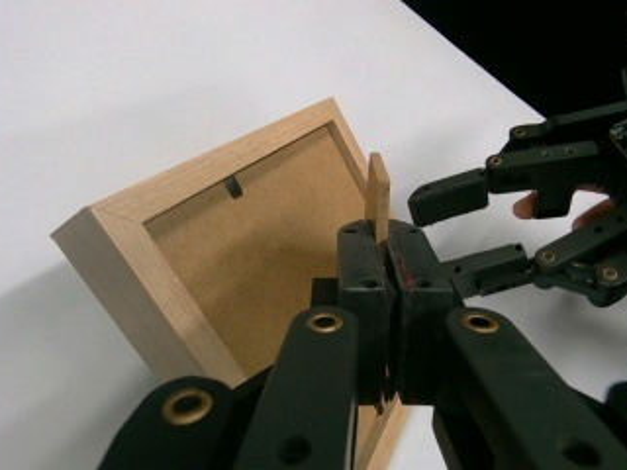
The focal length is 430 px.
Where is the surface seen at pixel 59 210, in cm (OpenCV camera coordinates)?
(-11.3, -1.1, 19.5)

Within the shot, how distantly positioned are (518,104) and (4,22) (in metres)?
0.420

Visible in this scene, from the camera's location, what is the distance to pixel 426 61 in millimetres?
395

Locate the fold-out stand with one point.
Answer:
(375, 192)

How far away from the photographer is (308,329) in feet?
0.232

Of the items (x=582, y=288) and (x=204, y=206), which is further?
(x=582, y=288)

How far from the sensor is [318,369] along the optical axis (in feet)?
0.201

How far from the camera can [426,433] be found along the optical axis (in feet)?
0.656

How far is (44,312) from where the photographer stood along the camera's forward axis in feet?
0.563

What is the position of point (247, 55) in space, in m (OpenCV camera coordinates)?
(-0.046, -0.127, 0.302)

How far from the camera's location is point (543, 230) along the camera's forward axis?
0.317 meters

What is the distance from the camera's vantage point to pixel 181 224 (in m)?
0.104

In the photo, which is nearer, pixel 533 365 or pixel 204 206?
pixel 533 365

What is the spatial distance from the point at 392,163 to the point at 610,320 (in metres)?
0.192

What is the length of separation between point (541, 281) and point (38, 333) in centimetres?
20.2

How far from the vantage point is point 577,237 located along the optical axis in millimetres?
169

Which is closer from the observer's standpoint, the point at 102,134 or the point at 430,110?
the point at 102,134

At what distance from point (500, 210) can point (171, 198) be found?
0.274 m
